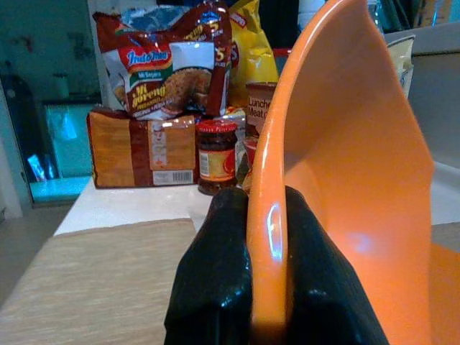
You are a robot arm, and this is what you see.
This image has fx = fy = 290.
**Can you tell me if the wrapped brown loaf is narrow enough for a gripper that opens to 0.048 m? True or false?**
False.

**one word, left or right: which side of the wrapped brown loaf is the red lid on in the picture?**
Right.

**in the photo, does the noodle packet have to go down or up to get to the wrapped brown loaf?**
Down.

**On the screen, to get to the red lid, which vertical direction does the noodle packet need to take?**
Down.

